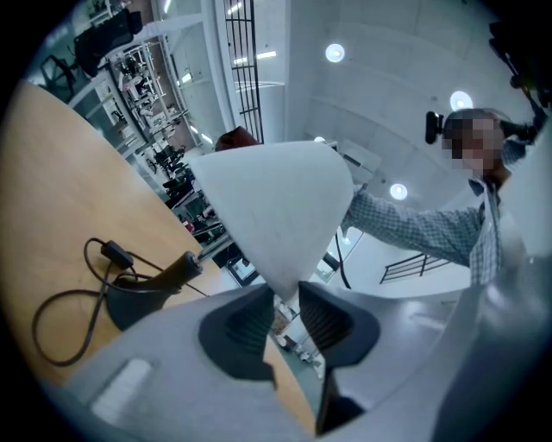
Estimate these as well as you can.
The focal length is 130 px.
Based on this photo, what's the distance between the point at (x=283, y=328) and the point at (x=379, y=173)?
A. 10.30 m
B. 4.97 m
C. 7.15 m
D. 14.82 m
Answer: B
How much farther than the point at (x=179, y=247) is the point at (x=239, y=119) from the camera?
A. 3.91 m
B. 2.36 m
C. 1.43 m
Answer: B
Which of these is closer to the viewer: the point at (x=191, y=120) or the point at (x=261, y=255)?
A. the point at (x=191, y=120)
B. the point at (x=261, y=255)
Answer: B
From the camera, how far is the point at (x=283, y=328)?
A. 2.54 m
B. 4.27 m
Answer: A
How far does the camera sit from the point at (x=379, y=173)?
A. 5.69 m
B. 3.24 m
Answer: B
